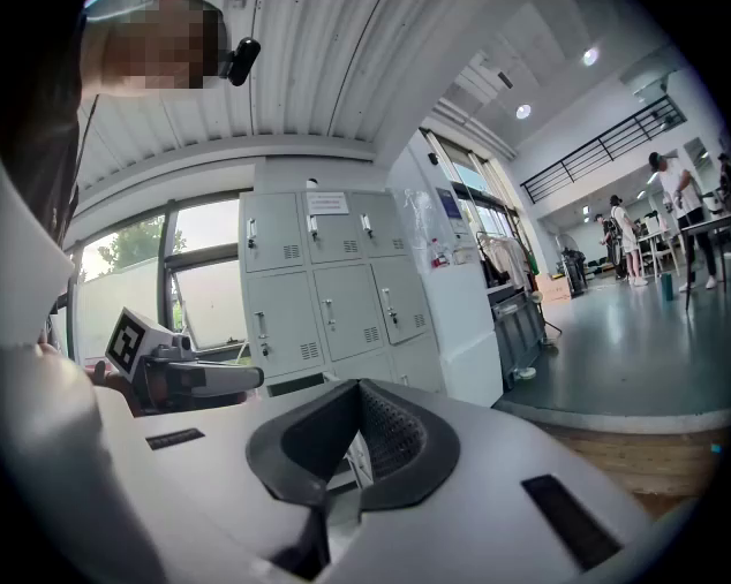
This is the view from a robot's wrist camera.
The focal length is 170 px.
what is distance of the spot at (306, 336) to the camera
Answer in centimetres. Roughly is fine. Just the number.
71
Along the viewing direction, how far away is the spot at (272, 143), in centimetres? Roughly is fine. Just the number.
116
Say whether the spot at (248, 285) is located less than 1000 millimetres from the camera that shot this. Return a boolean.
True
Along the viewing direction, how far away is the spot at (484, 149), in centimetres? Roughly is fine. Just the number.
337
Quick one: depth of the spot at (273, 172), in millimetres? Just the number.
1239
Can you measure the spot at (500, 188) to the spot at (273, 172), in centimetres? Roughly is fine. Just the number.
525
